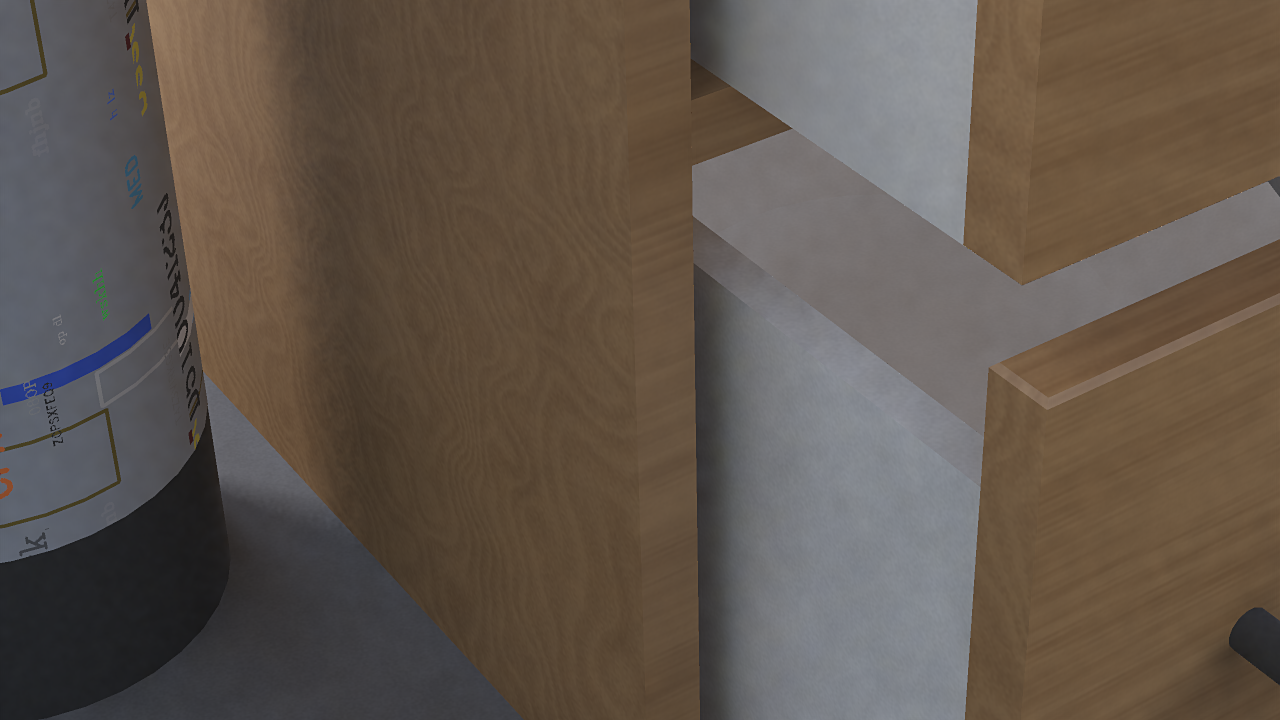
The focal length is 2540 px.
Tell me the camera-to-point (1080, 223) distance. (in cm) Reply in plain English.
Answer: The depth is 33.4 centimeters.
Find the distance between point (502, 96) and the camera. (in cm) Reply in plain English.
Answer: Estimated at 40.6 centimeters.
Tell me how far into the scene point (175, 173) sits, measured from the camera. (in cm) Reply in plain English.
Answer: Looks like 55.8 centimeters.
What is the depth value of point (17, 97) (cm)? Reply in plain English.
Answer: 42.5 centimeters from the camera.
